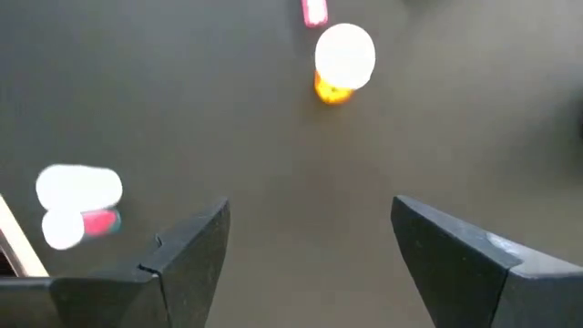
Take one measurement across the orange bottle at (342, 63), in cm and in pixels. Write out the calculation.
True span ≈ 4.3 cm
Endpoints: (316, 63), (374, 65)
Apparent span = √((374 − 316)² + (65 − 63)²) = 58 px
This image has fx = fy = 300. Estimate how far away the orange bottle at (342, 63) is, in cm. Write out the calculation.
Depth = focal length × true span ÷ apparent span = 300 × 4.3 ÷ 58 = 22.2 cm
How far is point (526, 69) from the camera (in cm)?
29.0
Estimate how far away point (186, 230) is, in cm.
7.7
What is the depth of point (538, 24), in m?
0.29
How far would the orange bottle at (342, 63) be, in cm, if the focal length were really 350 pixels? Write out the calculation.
Depth = focal length × true span ÷ apparent span = 350 × 4.3 ÷ 58 = 25.9 cm
